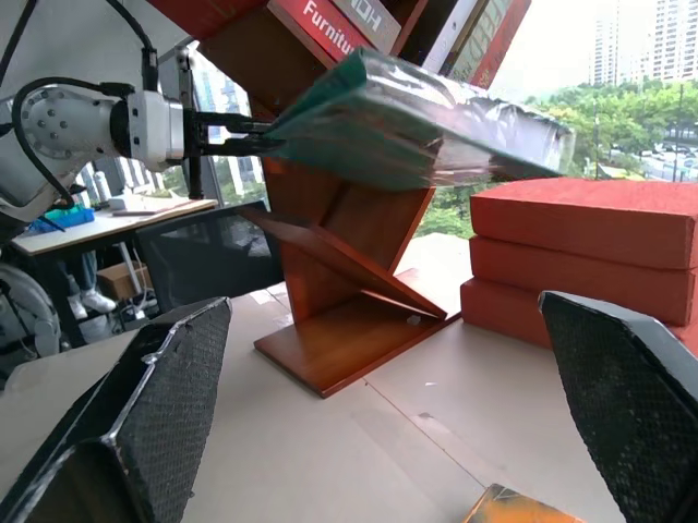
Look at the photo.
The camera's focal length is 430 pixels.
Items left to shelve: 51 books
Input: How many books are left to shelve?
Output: There are 51 books left to shelve.
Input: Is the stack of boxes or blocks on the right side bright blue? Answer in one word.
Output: No
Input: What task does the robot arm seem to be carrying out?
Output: It seems to be handling a clear-wrapped, book-like item next to a wooden bookshelf, perhaps to shelve or remove it.
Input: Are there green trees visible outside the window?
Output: Yes, green trees can be seen outside the window.
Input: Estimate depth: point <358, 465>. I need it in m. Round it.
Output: Around 0.36 meters.
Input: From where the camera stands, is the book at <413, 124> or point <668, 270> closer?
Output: The book at <413, 124>.
